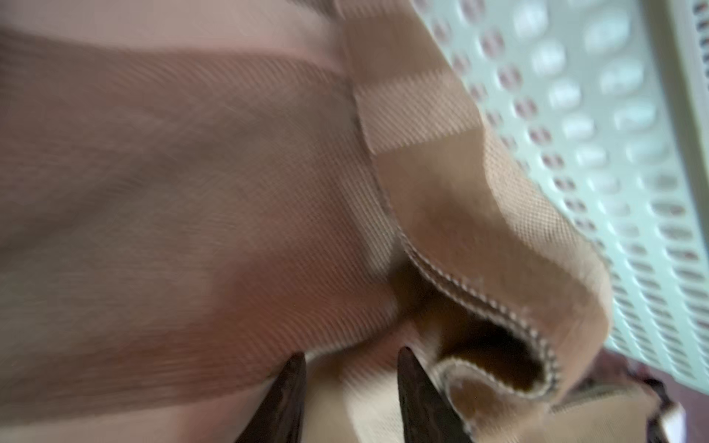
Q: How far does the tan checked cloth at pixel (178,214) sit to either side of the jaws? Use a full sentence.
A: The arm's lateral step to align the jaws with the tan checked cloth is 6 cm left.
